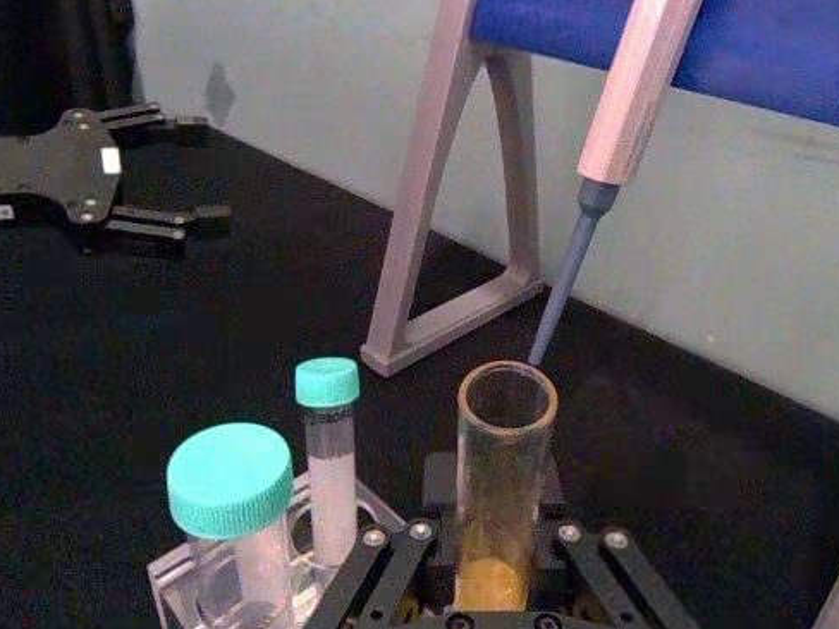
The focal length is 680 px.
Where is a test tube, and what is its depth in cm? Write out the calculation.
Pixel: (327, 380)
Edges: (327, 358), (327, 573)
Size in pixels = 573 - 358 = 215 px
True size ≈ 7.5 cm
Depth = focal length × true size / size in pixels = 680 × 7.5 / 215 = 23.7 cm
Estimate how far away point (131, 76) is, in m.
0.92
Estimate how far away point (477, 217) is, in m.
0.58
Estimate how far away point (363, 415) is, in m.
0.40
